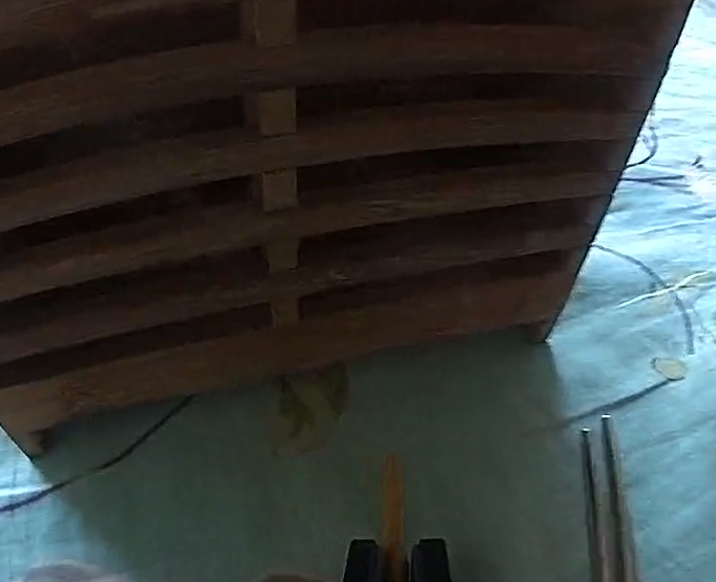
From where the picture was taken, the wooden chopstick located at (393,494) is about 13.1cm away.
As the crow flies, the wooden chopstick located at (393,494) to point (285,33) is 9.5cm.
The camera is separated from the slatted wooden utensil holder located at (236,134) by 9.4cm.
